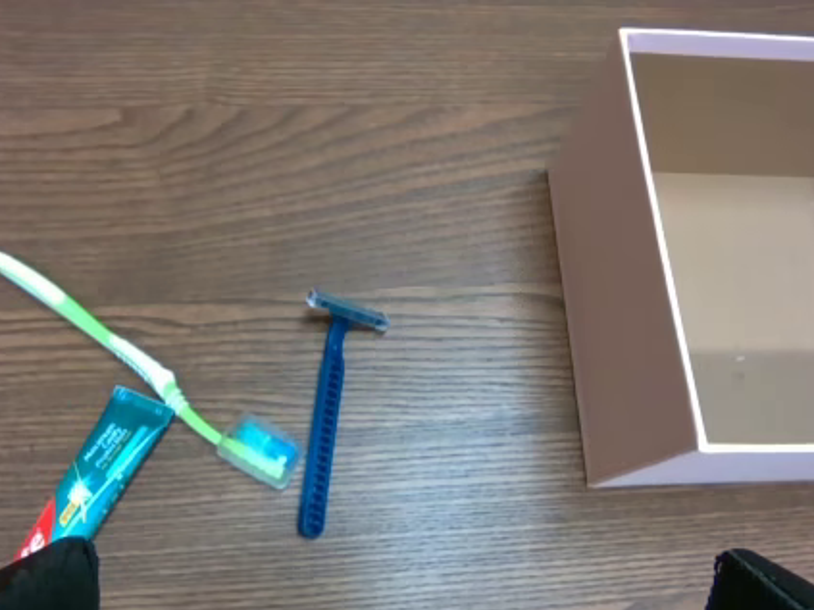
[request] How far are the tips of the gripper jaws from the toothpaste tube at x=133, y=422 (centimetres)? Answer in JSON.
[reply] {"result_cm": 22.5}
